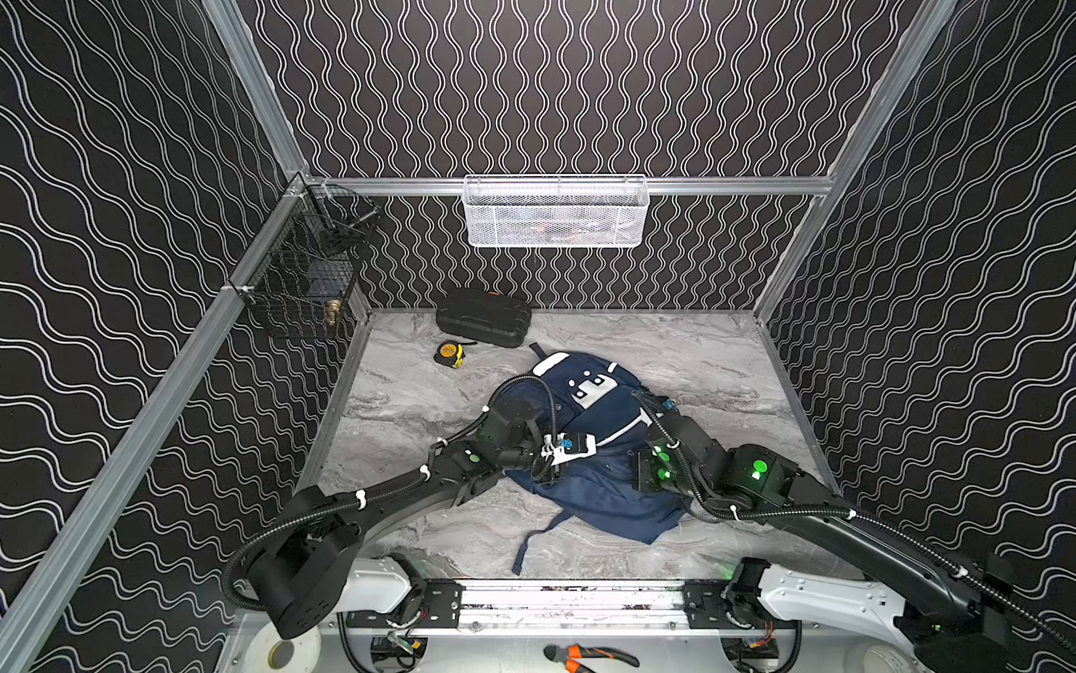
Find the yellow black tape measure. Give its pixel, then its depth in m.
(451, 354), 1.089 m
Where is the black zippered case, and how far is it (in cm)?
(503, 319), 112.6 cm
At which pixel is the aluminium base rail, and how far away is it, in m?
(710, 605), 0.753 m
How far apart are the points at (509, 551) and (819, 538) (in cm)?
54.8
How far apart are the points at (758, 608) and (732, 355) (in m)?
0.656
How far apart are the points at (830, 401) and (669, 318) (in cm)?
44.2
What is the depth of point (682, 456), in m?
0.536
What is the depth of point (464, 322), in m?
1.121
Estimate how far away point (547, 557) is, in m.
0.817
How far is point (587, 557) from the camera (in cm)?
81.6
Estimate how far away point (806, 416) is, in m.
1.069
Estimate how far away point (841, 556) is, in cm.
46.3
